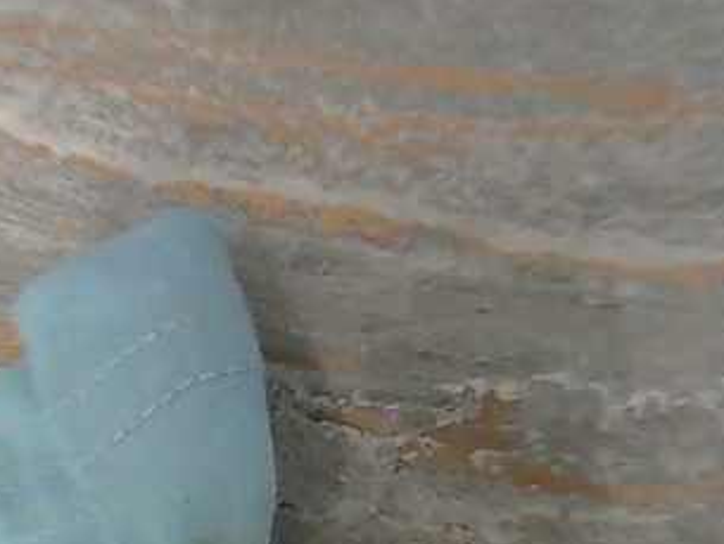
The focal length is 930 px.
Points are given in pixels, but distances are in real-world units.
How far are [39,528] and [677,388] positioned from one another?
0.076 m

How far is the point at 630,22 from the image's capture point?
0.110 m

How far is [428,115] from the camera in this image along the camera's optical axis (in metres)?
0.112

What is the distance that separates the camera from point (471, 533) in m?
0.106

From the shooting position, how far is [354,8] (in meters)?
0.114

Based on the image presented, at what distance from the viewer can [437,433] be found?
4.25 inches

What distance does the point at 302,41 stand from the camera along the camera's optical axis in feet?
0.376

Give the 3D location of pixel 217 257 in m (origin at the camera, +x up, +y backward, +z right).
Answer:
(0.002, -0.109, -0.017)

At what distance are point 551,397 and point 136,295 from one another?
0.160 feet

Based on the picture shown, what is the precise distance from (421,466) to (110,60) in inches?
2.50

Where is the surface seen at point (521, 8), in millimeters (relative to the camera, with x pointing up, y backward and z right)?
(30, -112, 18)

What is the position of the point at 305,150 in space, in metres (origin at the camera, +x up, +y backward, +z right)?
(0.014, -0.113, -0.007)

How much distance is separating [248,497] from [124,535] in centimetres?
1.7

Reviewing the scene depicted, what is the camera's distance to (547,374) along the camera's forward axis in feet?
0.352

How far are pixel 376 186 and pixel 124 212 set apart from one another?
31 millimetres

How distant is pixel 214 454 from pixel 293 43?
0.165 feet

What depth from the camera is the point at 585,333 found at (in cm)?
10.7

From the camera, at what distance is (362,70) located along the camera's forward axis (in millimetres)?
113
